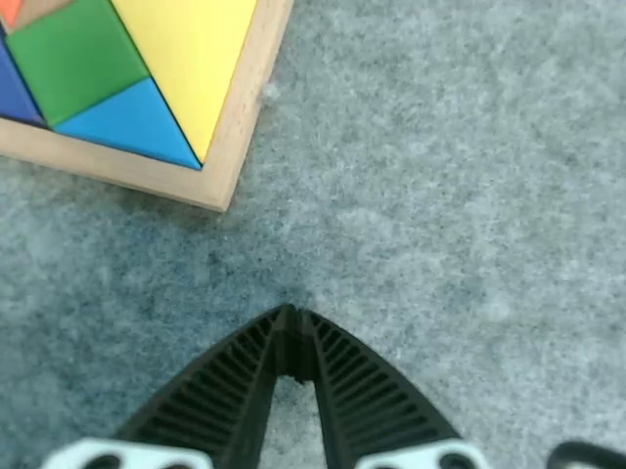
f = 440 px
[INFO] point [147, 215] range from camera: 5.3 in
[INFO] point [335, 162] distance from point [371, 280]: 1.5 in
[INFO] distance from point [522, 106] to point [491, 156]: 0.8 in
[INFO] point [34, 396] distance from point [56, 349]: 0.6 in
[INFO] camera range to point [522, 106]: 5.7 in
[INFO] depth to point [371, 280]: 5.3 in
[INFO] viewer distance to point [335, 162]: 5.5 in
